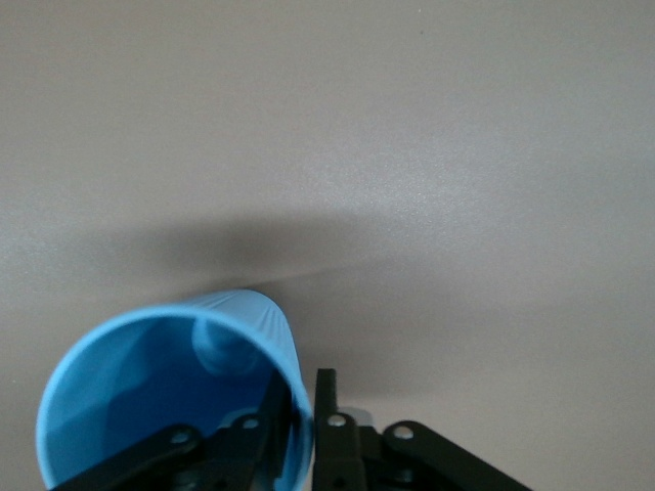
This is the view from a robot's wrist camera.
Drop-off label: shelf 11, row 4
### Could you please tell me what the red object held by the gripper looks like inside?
The object at the gripper is actually blue rather than red, and its inside is blue too.

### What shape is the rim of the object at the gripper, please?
Round

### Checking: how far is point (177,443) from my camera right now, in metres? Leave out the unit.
0.106

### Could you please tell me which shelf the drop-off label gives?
The drop-off label gives shelf 11.

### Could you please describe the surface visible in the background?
It is a plain, smooth greyish-beige surface with a soft sheen.

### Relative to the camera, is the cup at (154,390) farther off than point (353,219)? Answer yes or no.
No

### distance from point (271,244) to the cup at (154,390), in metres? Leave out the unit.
0.091

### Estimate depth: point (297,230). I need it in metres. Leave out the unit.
0.218

